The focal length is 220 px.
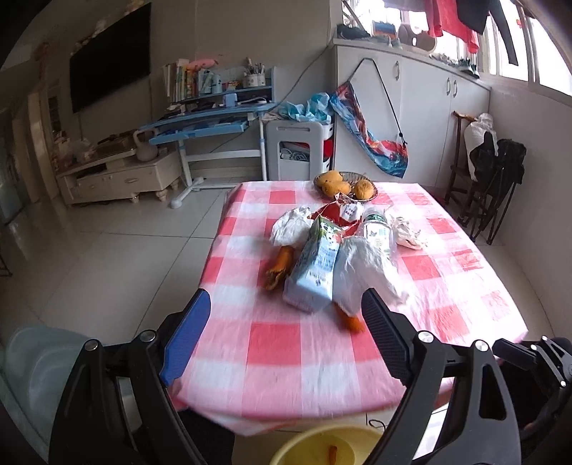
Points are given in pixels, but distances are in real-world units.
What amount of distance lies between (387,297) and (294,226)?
171 millimetres

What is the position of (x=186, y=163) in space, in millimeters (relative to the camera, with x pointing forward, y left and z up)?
(1433, 712, 505)

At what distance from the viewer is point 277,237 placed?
1.050 feet

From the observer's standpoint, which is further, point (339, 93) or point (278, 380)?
point (339, 93)

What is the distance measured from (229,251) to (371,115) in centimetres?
122.4

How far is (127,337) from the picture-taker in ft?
2.020

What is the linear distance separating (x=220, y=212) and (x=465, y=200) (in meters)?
1.585

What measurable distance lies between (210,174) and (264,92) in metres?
0.776

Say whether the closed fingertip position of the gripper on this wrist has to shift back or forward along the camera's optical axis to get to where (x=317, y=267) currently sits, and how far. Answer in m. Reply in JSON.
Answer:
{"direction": "forward", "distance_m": 0.104}

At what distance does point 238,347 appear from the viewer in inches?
8.48

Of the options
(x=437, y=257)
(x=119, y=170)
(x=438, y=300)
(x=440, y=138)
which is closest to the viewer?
(x=438, y=300)

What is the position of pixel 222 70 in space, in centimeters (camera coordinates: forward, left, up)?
(118.4, 42.9, 112.7)

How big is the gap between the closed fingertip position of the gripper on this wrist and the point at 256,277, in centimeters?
17.8

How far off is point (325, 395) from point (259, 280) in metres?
0.174

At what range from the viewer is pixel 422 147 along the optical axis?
3.905 ft

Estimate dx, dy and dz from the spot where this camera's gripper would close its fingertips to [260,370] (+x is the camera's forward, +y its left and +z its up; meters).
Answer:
(0.063, 0.025, -0.106)

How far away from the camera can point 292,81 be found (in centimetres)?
122.8

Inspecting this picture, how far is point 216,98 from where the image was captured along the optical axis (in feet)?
4.201

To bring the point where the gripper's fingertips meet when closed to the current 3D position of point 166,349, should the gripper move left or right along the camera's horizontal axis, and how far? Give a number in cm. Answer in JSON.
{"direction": "left", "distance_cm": 4.4}

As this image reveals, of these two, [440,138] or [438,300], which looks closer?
[438,300]

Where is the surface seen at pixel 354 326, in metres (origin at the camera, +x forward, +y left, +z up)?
(0.226, -0.080, -0.107)

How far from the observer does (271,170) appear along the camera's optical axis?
1406mm

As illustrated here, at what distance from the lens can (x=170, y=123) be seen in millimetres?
993

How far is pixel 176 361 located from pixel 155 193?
1807mm

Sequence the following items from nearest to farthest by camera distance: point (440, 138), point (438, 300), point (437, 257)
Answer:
point (438, 300)
point (437, 257)
point (440, 138)

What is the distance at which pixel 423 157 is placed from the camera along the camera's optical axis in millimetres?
1226
